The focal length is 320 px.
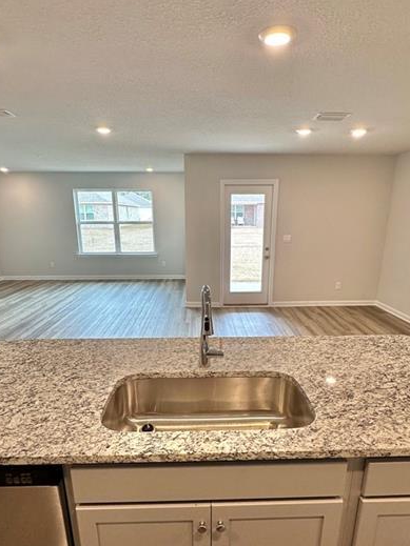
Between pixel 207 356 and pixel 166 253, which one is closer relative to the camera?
pixel 207 356

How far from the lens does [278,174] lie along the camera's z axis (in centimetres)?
515

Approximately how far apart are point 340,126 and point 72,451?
3815mm

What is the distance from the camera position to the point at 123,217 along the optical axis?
772 centimetres

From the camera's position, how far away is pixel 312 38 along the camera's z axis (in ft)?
5.88

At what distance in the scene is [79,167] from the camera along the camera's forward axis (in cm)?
680

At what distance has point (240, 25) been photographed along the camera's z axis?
169cm

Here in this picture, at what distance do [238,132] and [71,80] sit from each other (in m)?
1.94

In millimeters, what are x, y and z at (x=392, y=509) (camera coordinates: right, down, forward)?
(622, 789, 972)

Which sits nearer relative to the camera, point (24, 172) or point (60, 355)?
point (60, 355)

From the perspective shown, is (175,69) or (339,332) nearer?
(175,69)

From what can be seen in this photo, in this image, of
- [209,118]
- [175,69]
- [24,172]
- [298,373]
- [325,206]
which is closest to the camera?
[298,373]

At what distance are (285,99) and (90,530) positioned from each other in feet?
9.82

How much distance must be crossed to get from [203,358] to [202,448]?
1.79 feet

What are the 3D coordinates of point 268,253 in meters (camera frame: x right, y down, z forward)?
(1.05, -0.30, 5.31)

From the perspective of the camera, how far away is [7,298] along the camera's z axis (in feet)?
20.3

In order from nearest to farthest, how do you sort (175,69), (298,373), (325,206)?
(298,373)
(175,69)
(325,206)

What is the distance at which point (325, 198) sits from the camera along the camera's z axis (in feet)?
17.2

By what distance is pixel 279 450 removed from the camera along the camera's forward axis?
0.87m

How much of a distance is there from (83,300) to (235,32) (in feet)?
17.2

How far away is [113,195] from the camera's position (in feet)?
25.0

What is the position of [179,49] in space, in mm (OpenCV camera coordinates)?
(-142, -1251, 1932)

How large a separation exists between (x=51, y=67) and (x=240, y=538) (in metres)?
2.72
